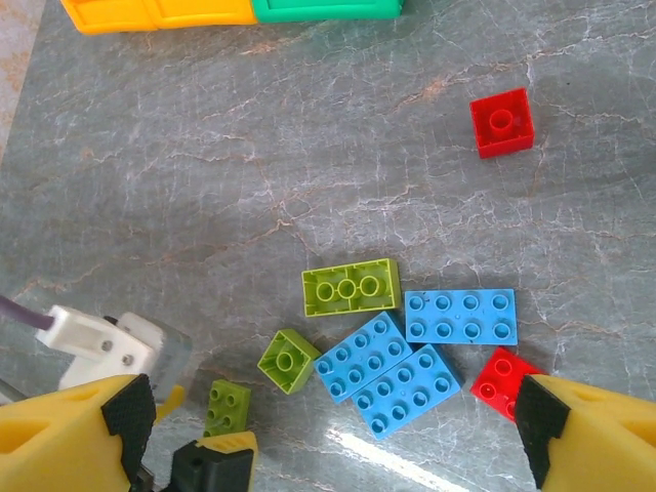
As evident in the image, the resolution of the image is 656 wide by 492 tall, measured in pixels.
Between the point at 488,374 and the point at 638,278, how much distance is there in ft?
0.32

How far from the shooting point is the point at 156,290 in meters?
0.37

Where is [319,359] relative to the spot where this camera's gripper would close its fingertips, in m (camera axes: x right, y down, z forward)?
(-0.009, 0.044, 0.177)

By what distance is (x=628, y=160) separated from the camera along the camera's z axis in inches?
8.97

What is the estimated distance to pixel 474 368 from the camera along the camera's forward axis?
24.7cm

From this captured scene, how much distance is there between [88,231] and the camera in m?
0.42

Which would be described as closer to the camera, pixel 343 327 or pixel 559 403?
pixel 559 403

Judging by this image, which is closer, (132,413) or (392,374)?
(132,413)

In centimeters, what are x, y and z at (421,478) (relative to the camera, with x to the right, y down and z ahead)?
(5.7, 14.9, 25.1)

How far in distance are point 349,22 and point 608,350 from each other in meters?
0.29

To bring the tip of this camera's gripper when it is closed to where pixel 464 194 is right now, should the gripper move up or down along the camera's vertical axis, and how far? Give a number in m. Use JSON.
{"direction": "up", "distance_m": 0.067}

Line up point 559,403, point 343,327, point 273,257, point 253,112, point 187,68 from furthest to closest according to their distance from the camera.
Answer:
point 187,68, point 253,112, point 273,257, point 343,327, point 559,403

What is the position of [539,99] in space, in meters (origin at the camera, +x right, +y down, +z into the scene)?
(0.132, -0.091, 0.253)

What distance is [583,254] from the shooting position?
23.1 centimetres

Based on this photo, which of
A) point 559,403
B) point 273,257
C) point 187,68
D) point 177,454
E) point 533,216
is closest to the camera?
point 559,403

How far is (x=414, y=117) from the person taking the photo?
11.26 inches

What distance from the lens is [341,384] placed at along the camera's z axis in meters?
0.26

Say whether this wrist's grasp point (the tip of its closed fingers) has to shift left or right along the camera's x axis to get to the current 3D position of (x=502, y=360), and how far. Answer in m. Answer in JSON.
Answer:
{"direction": "right", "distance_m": 0.094}

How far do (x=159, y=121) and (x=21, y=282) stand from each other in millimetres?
260

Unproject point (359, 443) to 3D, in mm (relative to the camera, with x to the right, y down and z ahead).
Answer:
(18, 136, 271)

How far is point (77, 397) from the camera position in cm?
7.8

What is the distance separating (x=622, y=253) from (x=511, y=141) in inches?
3.46

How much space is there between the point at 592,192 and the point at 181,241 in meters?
0.32

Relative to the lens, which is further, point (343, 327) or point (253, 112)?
point (253, 112)

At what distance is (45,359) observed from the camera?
42.4 centimetres

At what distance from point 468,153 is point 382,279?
0.10 metres

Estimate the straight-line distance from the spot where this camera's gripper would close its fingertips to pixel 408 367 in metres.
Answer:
0.16
